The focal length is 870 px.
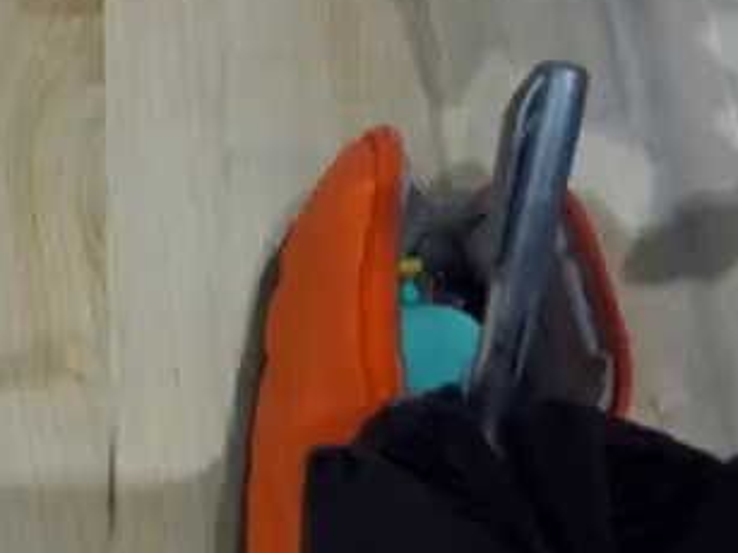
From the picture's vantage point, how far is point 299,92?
35.5 centimetres

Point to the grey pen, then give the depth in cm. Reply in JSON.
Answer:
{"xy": [537, 205], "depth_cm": 19.5}

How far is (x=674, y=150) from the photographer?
0.403 meters

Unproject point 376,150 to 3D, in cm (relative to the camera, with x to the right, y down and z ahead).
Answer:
(0.2, -3.6, 25.4)

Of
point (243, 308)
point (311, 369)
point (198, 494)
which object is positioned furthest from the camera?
point (243, 308)

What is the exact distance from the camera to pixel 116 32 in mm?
340

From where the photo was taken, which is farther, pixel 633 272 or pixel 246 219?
pixel 633 272

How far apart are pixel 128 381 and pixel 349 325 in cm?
10.7

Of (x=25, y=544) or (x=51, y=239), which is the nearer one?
(x=25, y=544)

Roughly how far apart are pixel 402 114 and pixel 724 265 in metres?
0.152

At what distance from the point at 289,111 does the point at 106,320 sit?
0.113 m

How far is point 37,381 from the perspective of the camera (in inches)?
11.13

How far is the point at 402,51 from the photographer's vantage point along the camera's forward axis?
378 mm

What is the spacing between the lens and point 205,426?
29.4 cm

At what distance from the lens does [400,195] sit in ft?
0.800

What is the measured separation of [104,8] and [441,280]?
0.554 ft

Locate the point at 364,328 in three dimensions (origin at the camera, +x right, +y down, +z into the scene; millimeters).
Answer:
(-1, 13, 220)

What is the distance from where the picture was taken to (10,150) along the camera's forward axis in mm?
309
